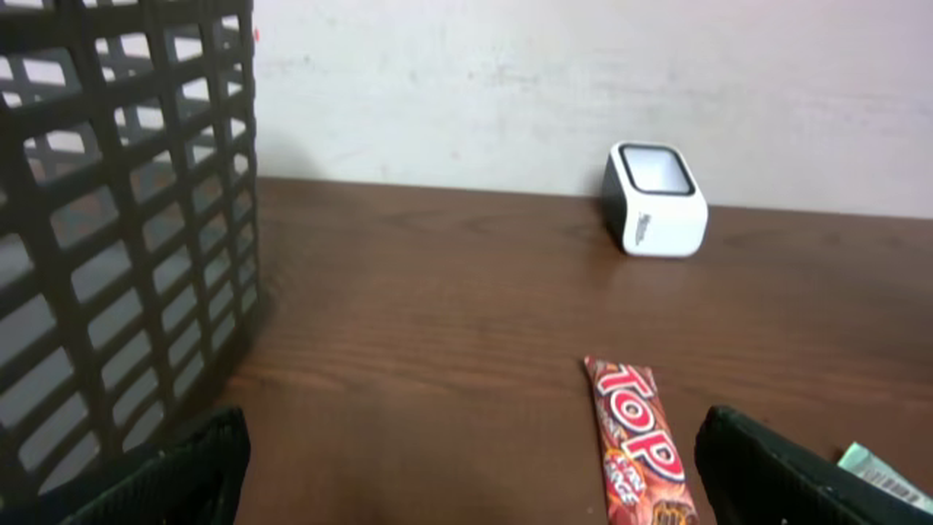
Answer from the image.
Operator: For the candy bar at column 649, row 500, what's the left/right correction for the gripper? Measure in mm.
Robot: right: 96
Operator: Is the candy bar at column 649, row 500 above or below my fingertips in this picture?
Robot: Below
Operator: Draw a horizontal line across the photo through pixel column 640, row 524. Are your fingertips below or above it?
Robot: Above
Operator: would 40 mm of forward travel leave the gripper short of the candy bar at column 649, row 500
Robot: Yes
